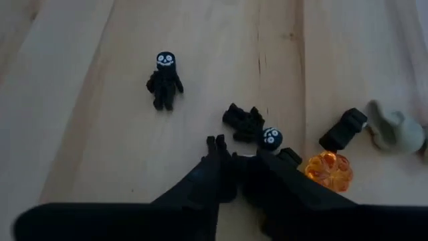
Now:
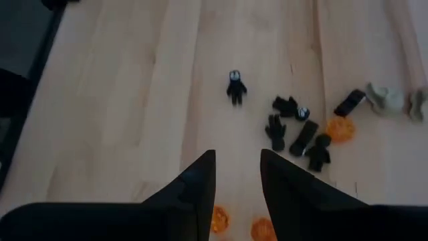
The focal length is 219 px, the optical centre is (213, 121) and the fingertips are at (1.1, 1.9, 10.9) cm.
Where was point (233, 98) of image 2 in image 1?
[158, 98]
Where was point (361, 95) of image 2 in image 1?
[361, 119]
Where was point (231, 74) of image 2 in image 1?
[159, 58]
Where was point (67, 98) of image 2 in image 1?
out of view
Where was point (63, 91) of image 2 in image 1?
out of view
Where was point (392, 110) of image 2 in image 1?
[408, 147]
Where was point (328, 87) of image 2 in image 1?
[311, 100]
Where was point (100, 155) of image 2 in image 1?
out of view
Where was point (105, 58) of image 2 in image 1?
out of view
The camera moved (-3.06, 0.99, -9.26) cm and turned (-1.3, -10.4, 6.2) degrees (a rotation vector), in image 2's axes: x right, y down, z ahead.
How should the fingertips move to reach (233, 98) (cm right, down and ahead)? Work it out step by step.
In image 1: (158, 98)
Lens distortion: small
Corrected for the turn = (158, 98) rotated by (1.3, 10.4, -6.2) degrees = (196, 98)
Parallax in x = 196 - 233 = -37 px
Pixels from centre = 196 - 213 = -17 px
Depth = (focal length × move right - pixels from centre × move ahead) / parallax = (219 × (-3.06) - (-17) × (-9.26)) / (-37) = (-670.14 - 157.42) / (-37) = -827.56 / (-37) = 22.4 cm
Right of the camera = (x - centre x) × depth / focal length = (233 - 213) × 22.4 / 219 = 2.0 cm
Down from the camera = (y - centre y) × depth / focal length = (98 - 121) × 22.4 / 219 = -2.4 cm
From the fingertips = (right, down, depth) - fingertips = (2.0, -2.4, 22.4) - (1.1, 1.9, 10.9) = (0.9, -4.3, 11.5) cm
Between the fingers? no
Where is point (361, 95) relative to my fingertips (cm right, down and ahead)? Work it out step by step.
In image 1: (361, 119)
Lens distortion: small
Corrected for the turn = (361, 119) rotated by (1.3, 10.4, -6.2) degrees = (426, 92)
Parallax in x = 426 - 361 = 65 px
Pixels from centre = 426 - 213 = 213 px
Depth = (focal length × move right - pixels from centre × move ahead) / parallax = (219 × (-3.06) - 213 × (-9.26)) / 65 = (-670.14 - (-1972.38)) / 65 = 1302.24 / 65 = 20.0 cm
Right of the camera = (x - centre x) × depth / focal length = (361 - 213) × 20.0 / 219 = 13.5 cm
Down from the camera = (y - centre y) × depth / focal length = (95 - 121) × 20.0 / 219 = -2.4 cm
From the fingertips = (right, down, depth) - fingertips = (13.5, -2.4, 20.0) - (1.1, 1.9, 10.9) = (12.4, -4.3, 9.1) cm
Between the fingers? no
